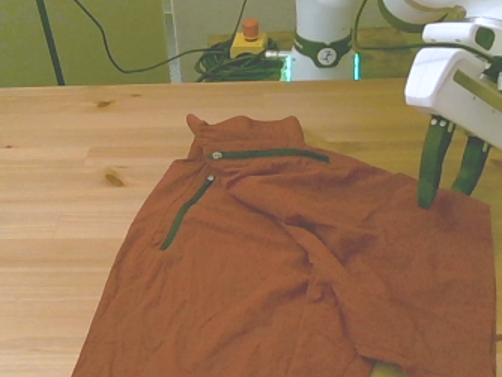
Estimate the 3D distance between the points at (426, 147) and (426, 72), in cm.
8.9
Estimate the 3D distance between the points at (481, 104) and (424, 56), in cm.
9.6
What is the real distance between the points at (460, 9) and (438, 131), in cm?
15.4
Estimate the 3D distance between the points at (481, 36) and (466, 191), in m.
0.184
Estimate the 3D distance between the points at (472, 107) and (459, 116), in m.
0.024
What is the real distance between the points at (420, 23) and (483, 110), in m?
0.154
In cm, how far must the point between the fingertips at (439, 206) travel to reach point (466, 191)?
4.1
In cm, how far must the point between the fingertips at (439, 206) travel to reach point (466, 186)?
4.5
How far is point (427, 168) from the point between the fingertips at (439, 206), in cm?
5.4
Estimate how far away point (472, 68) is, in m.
0.654
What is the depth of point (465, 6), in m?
0.686
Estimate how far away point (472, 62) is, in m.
0.646
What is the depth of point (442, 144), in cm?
65.3
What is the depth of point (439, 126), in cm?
65.5
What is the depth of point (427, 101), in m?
0.627
